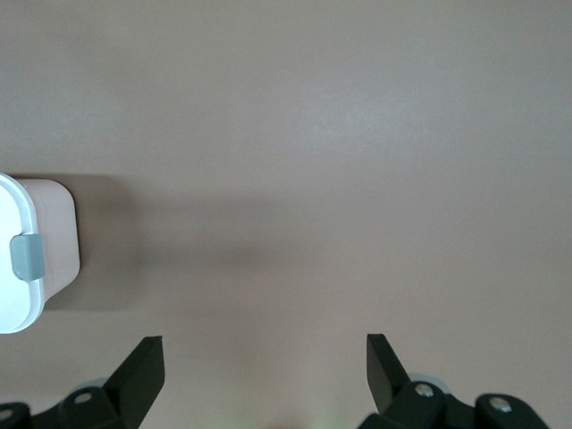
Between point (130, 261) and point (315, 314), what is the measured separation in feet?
1.165

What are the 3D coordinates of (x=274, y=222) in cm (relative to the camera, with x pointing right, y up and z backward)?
(-2.4, -1.3, -61.2)

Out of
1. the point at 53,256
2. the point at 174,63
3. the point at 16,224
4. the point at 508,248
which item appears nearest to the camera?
the point at 16,224

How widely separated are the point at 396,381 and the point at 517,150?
0.601 m

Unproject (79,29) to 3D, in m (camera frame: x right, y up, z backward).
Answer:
(-0.343, 0.308, -0.564)

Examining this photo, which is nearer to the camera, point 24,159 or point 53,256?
point 53,256

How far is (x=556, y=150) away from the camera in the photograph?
57.3cm

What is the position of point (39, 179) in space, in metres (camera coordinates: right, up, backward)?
(-0.444, 0.065, -0.612)

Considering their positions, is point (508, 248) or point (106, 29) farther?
point (508, 248)

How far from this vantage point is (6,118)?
1.950 feet

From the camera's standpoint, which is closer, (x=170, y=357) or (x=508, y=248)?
(x=508, y=248)

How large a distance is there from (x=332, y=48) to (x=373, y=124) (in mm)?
139

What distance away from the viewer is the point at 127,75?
0.575 m

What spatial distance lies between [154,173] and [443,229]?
51.6 centimetres

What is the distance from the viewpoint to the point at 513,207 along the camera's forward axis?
1.944 feet

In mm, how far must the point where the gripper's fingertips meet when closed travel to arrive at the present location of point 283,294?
480

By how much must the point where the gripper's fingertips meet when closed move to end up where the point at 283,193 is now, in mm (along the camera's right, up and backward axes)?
(3, 99, -439)

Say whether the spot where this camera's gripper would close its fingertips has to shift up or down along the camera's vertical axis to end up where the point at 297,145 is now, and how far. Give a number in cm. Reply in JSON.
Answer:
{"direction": "up", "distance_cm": 17.9}

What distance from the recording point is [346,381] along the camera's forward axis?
0.664 m

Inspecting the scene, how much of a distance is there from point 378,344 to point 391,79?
521 millimetres

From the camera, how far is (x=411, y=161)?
585 millimetres

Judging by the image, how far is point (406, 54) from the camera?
55.4 centimetres

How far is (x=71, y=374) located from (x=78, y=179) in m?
0.392

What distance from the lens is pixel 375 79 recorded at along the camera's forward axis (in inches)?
22.18

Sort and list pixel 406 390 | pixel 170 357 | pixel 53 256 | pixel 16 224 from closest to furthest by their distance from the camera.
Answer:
pixel 406 390, pixel 16 224, pixel 53 256, pixel 170 357

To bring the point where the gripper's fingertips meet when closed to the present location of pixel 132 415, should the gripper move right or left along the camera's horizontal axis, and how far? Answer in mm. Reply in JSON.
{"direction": "left", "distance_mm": 45}

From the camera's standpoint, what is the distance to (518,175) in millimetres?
582
